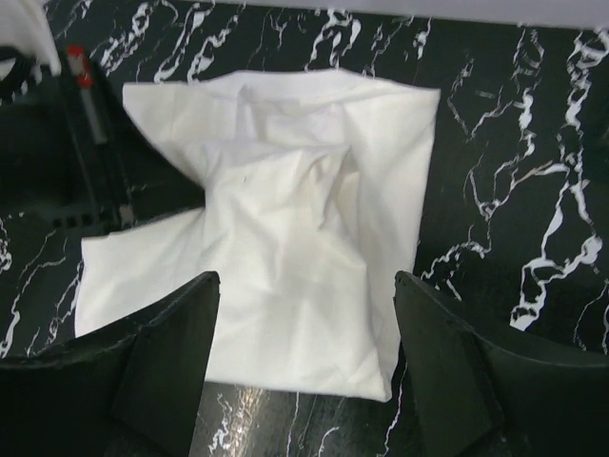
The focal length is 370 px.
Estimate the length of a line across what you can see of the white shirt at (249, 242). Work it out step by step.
True span: about 26.5 cm
Edges: (228, 382), (276, 73)
Span in the image = sqrt((276 - 228)^2 + (382 - 73)^2) = 313 px
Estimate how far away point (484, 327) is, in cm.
9.0
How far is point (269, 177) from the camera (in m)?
0.24
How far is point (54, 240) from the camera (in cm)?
37.0
